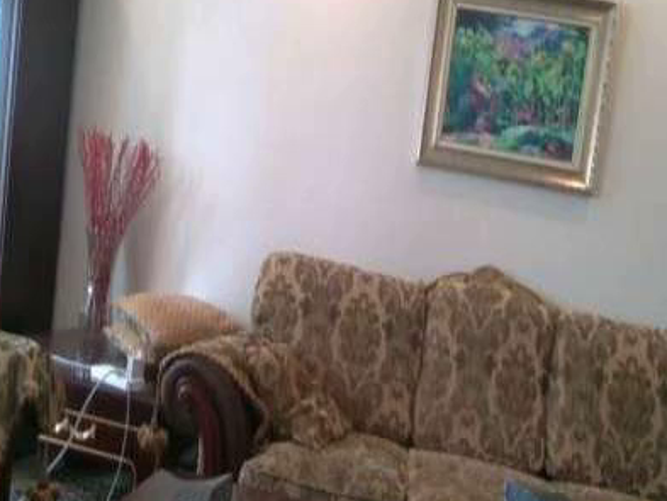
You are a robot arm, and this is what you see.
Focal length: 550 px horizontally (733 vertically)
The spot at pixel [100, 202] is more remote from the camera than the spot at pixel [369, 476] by 3 feet.
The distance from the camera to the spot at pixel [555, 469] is 7 feet.
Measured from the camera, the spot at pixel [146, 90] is 9 feet away.
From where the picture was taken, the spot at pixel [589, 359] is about 7 feet away.
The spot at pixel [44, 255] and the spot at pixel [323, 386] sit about 5 feet from each other.
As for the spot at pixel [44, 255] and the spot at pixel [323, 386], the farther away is the spot at pixel [44, 255].
